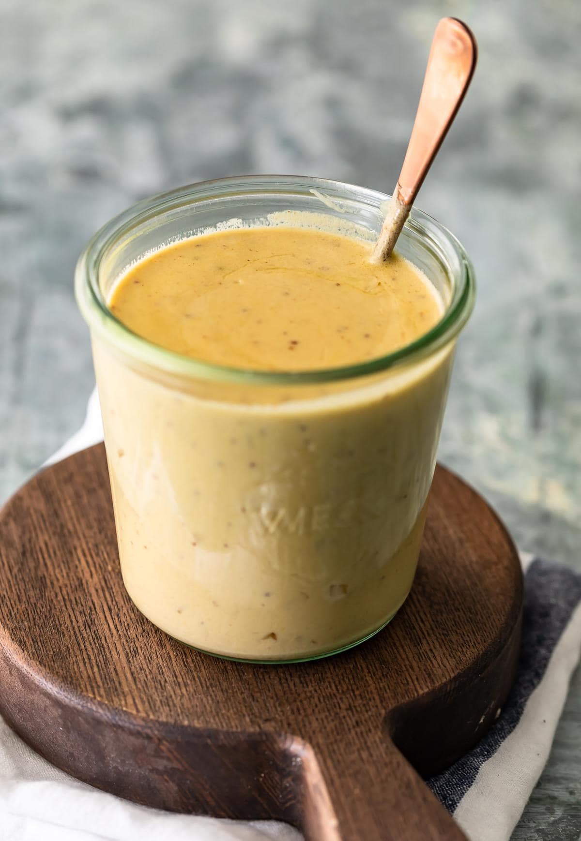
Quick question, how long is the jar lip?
10 cm
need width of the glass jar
9 cm
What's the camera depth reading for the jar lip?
38 cm
